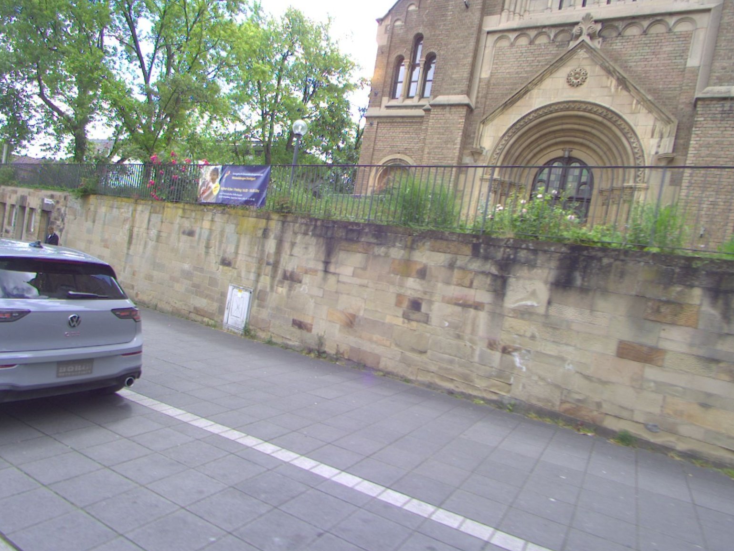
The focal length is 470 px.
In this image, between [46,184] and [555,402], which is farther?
[46,184]

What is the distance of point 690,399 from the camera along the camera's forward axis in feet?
16.7

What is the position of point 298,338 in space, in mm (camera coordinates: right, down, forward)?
(-1281, 1121, 8654)

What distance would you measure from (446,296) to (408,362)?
116 cm

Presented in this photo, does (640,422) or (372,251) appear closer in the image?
(640,422)

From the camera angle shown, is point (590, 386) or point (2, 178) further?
point (2, 178)

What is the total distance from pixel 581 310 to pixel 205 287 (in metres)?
7.84

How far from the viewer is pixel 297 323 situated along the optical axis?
864 cm

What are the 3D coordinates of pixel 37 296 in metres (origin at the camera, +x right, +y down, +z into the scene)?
(-2.60, 0.16, 3.63)

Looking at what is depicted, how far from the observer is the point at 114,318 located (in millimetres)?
4139

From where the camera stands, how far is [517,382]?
6163 mm

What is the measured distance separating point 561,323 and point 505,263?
1.05 meters

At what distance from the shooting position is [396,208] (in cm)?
826

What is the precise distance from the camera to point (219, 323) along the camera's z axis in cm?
1007

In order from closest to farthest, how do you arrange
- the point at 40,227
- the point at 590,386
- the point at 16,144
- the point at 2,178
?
the point at 590,386 < the point at 40,227 < the point at 2,178 < the point at 16,144

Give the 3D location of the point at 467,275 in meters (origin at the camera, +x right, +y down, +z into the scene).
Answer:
(1.41, 0.00, 6.71)

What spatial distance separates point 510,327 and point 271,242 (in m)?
4.99

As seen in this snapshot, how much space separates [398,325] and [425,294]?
2.17 feet

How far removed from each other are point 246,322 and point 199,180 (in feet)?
14.8

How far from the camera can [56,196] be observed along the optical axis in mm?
16250

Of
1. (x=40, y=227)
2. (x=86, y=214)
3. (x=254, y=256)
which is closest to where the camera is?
(x=254, y=256)

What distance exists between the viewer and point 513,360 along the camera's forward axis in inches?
245

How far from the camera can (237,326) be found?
9638 millimetres
